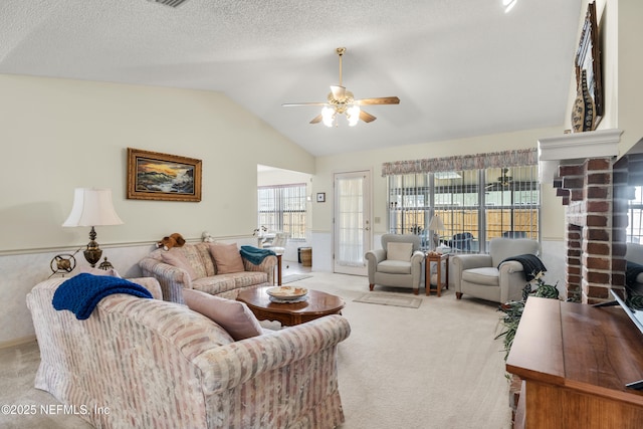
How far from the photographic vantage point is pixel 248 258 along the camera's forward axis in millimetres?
4621

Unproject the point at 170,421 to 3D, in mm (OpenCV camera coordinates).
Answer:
(-630, 862, 1402)

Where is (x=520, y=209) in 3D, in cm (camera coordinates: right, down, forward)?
(296, -7, 500)

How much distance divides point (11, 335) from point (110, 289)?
2.49 metres

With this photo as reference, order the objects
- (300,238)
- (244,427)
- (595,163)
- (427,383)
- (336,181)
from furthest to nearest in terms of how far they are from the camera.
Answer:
(300,238) > (336,181) > (427,383) > (595,163) > (244,427)

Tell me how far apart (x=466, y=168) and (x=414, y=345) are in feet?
10.8

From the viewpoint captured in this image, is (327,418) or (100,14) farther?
(100,14)

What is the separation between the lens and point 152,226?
4262mm

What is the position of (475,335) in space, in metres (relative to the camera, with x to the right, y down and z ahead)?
(1.53, 1.19, 3.34)

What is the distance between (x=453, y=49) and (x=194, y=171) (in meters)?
3.54

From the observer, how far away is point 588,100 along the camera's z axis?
2.06 meters

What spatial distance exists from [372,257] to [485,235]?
1812 mm

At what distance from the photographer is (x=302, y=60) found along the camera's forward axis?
3805mm

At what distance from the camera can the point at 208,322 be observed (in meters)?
1.44

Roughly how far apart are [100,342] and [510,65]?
14.3ft

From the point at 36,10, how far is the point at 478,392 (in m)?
3.98

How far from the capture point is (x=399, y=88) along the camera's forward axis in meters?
4.34

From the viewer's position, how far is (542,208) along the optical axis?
4840 mm

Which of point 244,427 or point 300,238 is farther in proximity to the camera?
point 300,238

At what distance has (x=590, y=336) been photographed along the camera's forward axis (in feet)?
4.39

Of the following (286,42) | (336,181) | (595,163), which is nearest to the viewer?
(595,163)

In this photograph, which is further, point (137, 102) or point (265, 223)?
point (265, 223)

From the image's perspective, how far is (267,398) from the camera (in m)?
1.47
